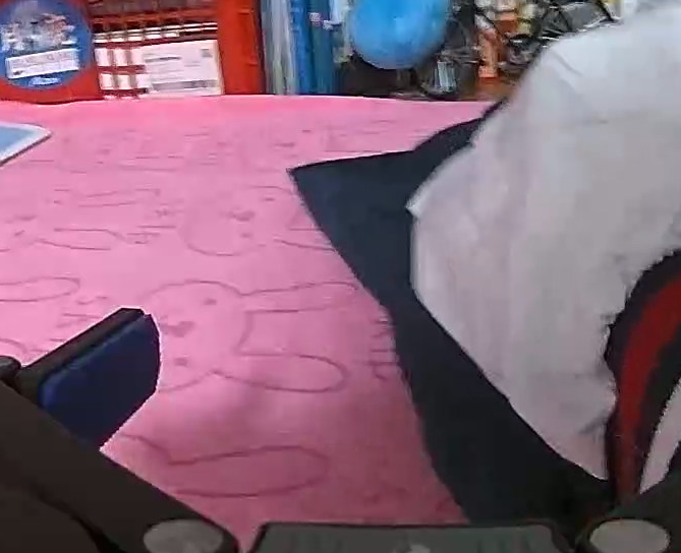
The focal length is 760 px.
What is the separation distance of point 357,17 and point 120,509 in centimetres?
45.9

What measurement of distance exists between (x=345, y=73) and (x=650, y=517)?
497mm

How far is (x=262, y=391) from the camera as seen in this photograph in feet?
0.900

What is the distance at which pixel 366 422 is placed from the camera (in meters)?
0.258

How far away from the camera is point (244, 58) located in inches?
20.53

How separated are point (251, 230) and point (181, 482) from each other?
16.8 centimetres

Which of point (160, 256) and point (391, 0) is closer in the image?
point (160, 256)

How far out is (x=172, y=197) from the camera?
0.419m

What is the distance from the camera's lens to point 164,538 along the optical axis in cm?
7.1

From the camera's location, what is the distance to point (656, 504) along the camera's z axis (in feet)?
0.236

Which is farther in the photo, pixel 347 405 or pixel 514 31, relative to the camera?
pixel 514 31

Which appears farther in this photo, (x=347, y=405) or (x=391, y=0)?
(x=391, y=0)

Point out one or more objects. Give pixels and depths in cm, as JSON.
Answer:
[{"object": "pink blanket", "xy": [128, 208], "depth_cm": 41.0}]

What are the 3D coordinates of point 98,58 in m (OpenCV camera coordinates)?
(-0.185, -0.157, 0.538)

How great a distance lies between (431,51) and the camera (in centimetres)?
49.9

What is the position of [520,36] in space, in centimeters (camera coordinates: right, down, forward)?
(13.2, -17.6, 53.2)

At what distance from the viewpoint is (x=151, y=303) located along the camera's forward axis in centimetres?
32.8

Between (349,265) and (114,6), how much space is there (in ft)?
1.006
